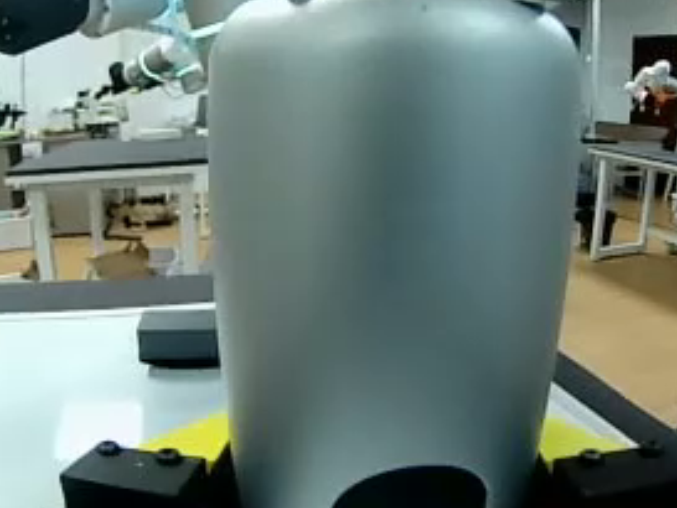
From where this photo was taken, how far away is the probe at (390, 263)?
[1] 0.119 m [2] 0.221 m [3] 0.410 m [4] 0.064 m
4
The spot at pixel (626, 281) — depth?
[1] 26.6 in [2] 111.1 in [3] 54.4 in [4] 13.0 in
2
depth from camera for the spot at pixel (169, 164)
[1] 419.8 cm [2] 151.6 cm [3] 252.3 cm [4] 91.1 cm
2
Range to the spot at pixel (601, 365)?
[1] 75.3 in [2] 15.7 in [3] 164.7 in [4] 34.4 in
1
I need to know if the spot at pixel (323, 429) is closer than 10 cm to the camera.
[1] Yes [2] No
1
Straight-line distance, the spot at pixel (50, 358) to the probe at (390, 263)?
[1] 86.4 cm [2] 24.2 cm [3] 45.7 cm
3
